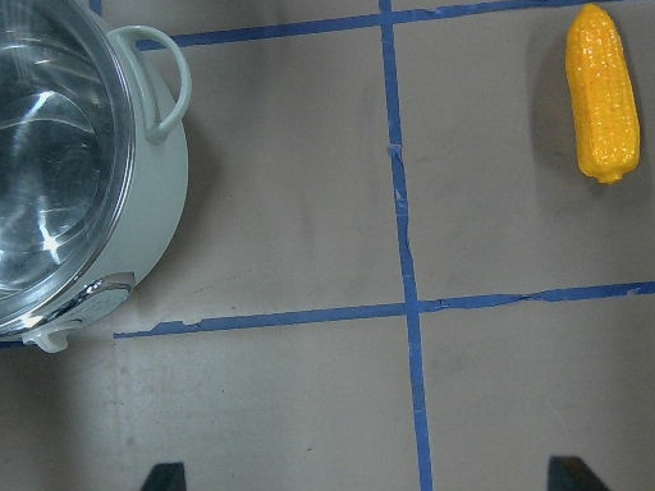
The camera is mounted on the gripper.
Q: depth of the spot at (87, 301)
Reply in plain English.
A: Approximately 39.6 cm.
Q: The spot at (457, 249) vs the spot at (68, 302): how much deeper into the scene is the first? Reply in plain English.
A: It's 10.0 cm farther away.
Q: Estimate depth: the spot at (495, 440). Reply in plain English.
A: About 48.0 cm.
